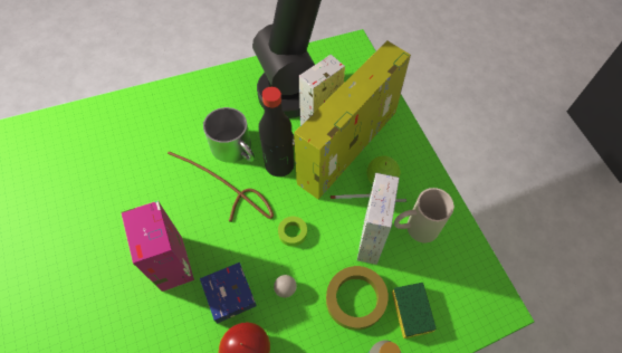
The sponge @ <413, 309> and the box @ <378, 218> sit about 207 mm from each other.
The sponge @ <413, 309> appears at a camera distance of 822 mm.
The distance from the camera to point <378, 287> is 847 mm.
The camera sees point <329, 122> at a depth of 819 mm.
